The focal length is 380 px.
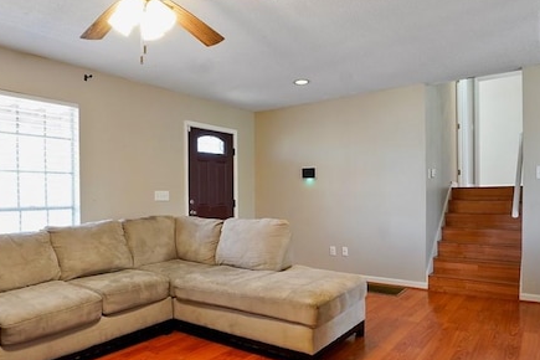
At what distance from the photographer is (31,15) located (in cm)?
261

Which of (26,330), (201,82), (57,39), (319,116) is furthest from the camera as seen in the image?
(319,116)

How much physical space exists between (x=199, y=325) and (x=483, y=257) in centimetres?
338

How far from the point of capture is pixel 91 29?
2.19 metres

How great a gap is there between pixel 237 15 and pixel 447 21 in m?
1.50

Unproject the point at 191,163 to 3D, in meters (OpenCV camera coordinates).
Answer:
(-1.00, -0.21, 4.82)

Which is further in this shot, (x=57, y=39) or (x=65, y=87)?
(x=65, y=87)

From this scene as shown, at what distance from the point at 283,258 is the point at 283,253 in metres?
0.04

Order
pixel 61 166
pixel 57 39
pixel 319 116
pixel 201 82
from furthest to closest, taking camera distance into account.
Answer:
pixel 319 116 > pixel 201 82 > pixel 61 166 > pixel 57 39

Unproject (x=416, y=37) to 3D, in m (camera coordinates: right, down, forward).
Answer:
(1.16, -1.12, 3.10)

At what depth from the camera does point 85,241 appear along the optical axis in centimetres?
312

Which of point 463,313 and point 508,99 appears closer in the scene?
point 463,313

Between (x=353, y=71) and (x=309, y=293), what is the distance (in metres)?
2.43

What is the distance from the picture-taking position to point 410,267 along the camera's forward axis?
4.48m

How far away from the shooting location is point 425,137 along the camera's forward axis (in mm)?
4438

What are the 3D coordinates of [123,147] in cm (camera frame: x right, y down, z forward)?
(-158, -35, 407)

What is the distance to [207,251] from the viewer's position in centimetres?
357

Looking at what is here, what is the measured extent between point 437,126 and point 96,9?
13.3 ft

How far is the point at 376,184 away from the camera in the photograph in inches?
186

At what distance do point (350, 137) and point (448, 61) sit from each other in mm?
1539

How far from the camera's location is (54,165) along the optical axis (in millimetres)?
3514

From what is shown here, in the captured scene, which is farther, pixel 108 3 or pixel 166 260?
pixel 166 260

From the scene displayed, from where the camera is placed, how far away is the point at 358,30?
2934mm
